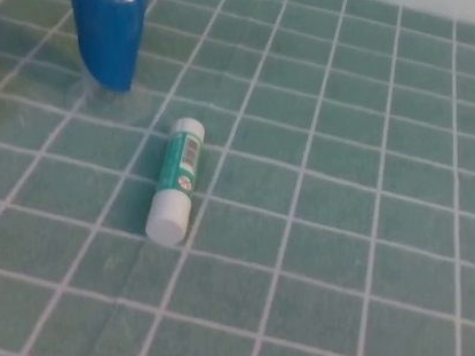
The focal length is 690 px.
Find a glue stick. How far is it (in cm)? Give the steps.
Position in the image: (168, 218)
Endpoints: (159, 178), (194, 185)
Apparent size = sqrt((194 - 159)^2 + (185 - 178)^2) = 36 px
Real size: about 1.9 cm
Distance = focal length * real size / apparent size = 690 * 1.9 / 36 = 36.4 cm
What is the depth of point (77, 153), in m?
0.397
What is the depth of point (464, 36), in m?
0.591
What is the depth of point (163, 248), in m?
0.357
